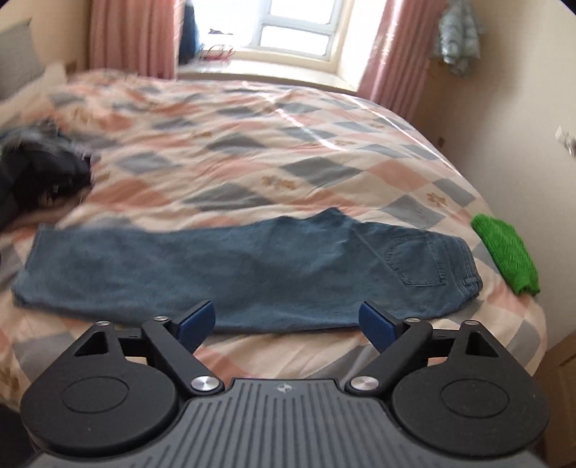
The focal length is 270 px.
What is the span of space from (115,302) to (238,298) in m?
0.200

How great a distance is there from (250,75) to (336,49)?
3.822 feet

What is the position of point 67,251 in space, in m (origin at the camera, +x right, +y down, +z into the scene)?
(-0.425, 0.002, 0.397)

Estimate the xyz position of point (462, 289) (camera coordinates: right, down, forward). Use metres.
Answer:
(0.365, 0.083, 0.489)

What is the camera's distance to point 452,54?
132.2 cm

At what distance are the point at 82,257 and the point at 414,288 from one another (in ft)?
2.052

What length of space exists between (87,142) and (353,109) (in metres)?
1.195

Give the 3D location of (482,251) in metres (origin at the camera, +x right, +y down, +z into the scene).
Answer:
(0.534, 0.005, 0.618)

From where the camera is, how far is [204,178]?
64.3cm

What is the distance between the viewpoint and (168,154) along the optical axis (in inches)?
27.76

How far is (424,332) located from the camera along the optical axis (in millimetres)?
82

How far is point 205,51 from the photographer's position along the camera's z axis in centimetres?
188.4

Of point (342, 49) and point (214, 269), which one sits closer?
point (214, 269)

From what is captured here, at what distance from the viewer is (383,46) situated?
5.246 ft

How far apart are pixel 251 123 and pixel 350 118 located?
469 mm

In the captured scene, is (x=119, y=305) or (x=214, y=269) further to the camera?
(x=214, y=269)

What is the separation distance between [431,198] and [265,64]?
2.233 m

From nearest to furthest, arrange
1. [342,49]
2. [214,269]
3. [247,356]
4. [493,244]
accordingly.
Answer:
[247,356] → [214,269] → [493,244] → [342,49]

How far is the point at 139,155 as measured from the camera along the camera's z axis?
68.2 centimetres

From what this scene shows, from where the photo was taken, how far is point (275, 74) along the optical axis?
1858mm

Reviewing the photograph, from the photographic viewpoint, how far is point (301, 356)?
0.365 metres

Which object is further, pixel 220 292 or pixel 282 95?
pixel 282 95

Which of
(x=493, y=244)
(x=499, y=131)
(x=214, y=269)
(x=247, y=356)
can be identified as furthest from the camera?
(x=499, y=131)
